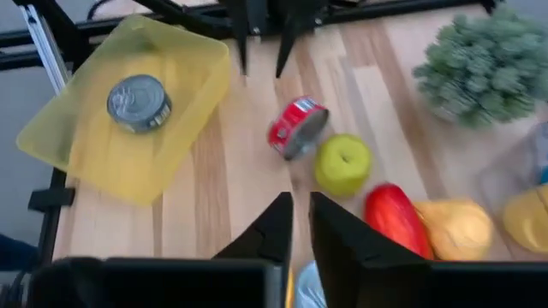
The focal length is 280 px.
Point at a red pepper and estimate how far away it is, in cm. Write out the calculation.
Pixel: (396, 217)
Edge pixels: (370, 192), (433, 255)
Size in pixels = √((433 - 370)² + (255 - 192)²) = 89 px
Real size ≈ 9.5 cm
Depth = focal length × real size / size in pixels = 280 × 9.5 / 89 = 29.9 cm
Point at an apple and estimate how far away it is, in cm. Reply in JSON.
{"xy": [343, 164], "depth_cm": 32.3}
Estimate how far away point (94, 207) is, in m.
0.382
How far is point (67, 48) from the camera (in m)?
0.449
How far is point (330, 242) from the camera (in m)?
0.076
